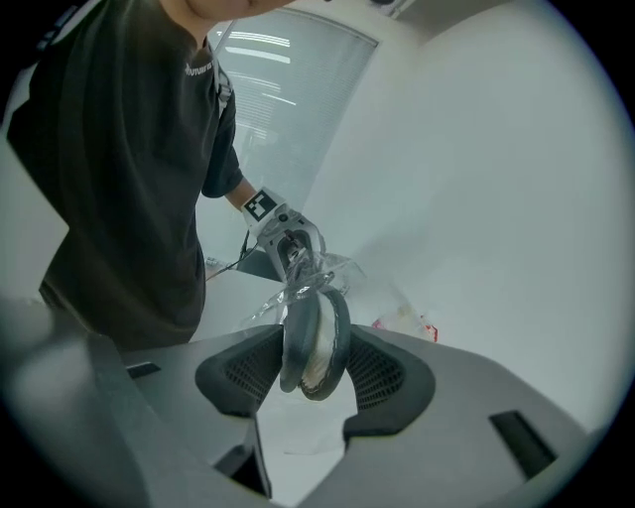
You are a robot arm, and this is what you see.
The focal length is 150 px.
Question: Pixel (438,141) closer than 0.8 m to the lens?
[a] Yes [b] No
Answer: a

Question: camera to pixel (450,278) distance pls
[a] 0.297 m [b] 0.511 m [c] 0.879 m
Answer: a

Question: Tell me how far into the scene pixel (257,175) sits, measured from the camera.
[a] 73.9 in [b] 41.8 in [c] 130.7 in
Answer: b

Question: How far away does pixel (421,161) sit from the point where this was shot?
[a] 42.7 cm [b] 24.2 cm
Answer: a

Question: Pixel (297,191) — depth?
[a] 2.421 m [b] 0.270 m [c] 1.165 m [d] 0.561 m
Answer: c

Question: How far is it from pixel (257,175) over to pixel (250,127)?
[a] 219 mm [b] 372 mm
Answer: b

